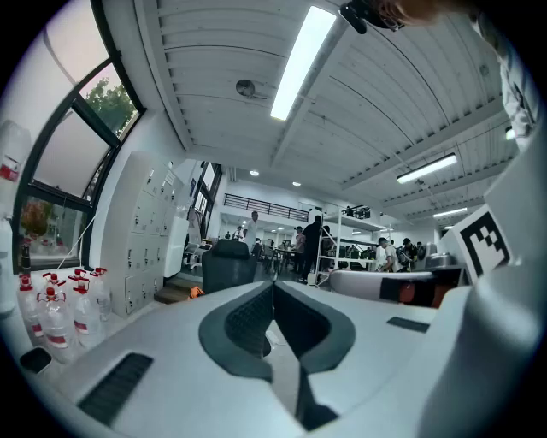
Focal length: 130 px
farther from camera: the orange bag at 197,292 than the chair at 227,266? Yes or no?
no
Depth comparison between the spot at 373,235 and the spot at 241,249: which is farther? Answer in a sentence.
My answer is the spot at 373,235.
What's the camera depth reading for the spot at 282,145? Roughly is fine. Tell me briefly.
2.0 m from the camera.
